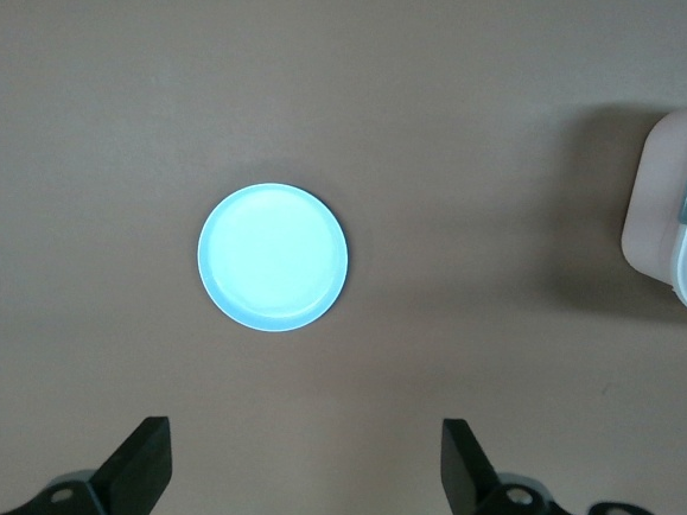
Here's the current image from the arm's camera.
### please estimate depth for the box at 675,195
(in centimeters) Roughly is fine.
46 cm

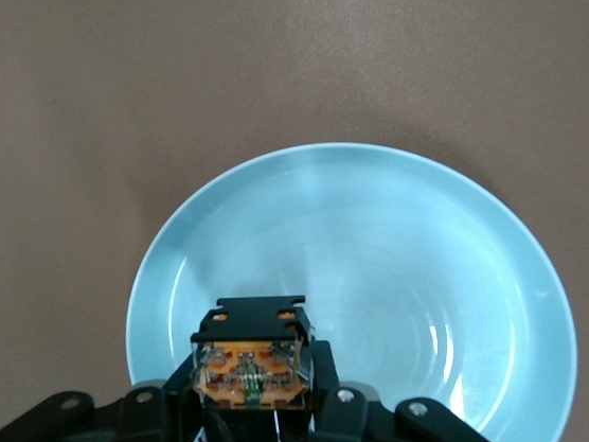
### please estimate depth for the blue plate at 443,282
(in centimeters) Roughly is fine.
18 cm

